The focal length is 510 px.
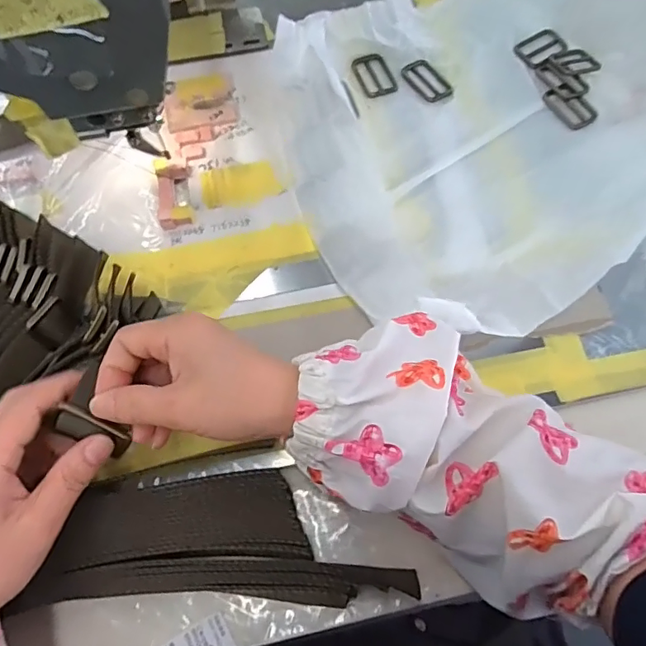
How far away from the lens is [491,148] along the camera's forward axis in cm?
40.6

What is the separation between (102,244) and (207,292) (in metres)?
0.095

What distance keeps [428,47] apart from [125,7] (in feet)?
0.942

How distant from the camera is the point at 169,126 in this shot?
0.418m

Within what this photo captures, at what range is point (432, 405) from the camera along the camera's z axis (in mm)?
243

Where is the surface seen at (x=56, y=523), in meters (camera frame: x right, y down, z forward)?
(-0.133, 0.100, 0.254)

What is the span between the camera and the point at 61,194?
400mm

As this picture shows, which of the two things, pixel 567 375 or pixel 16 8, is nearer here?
pixel 16 8

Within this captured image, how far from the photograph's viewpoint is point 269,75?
0.426 m

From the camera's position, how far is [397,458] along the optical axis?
23.4 centimetres

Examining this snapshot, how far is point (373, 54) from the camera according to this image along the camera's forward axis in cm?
43.9

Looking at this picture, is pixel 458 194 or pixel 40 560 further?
pixel 458 194

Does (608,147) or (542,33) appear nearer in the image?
(608,147)

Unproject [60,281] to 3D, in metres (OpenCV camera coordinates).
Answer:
(-0.170, -0.027, 0.330)

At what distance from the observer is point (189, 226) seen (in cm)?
38.9

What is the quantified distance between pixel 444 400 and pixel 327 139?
0.807ft

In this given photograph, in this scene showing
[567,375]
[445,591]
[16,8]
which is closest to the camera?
[16,8]

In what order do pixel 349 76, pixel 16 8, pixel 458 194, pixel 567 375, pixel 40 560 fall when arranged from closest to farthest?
pixel 16 8, pixel 40 560, pixel 567 375, pixel 458 194, pixel 349 76

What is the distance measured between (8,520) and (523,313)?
321mm

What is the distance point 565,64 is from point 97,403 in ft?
1.483

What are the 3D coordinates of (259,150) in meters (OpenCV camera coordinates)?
(-0.051, -0.140, 0.414)

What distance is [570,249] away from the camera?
0.358 m

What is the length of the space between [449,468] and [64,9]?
10.96 inches
